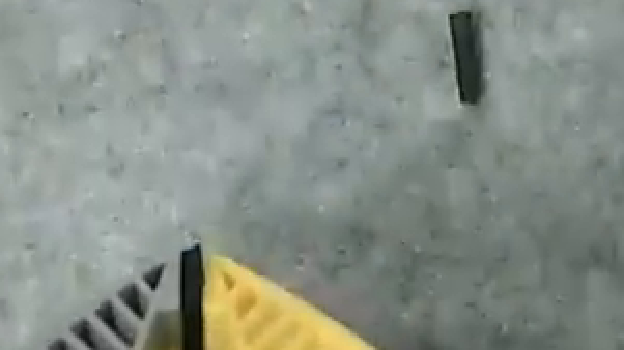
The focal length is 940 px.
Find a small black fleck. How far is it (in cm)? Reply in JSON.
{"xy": [467, 56], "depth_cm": 13.0}
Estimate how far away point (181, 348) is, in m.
0.116
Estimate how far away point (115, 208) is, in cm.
13.7
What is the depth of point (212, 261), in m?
0.128
